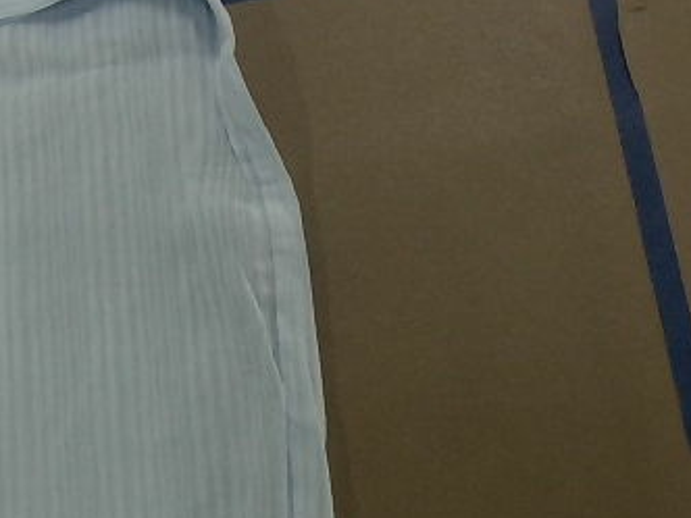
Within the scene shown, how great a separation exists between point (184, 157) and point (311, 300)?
0.073m

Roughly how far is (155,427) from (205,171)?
9.4 cm

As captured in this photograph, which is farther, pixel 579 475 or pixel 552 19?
pixel 552 19

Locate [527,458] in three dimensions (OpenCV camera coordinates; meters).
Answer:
(0.058, 0.064, 0.308)

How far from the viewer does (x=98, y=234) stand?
0.346 metres

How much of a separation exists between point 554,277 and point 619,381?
0.132ft

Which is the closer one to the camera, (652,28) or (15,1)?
(652,28)

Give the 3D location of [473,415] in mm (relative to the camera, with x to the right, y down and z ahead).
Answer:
(42, 51, 314)

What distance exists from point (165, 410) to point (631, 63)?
204 mm

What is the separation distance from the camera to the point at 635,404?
0.311 metres

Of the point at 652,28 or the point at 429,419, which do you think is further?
the point at 652,28

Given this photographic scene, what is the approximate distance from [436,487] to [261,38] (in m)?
0.179

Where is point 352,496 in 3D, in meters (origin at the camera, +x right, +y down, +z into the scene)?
(0.002, 0.077, 0.309)

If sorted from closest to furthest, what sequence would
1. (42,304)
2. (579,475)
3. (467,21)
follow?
(579,475) < (42,304) < (467,21)

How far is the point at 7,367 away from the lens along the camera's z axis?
0.333m

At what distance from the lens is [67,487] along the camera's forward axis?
0.317 metres

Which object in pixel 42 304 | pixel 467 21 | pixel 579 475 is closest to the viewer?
pixel 579 475

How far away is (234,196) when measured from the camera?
1.129 feet

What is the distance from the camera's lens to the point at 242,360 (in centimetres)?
32.4

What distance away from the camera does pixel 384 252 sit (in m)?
0.335

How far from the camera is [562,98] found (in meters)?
0.349

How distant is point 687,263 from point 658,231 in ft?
0.046

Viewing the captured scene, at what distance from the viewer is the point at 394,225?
33.8cm
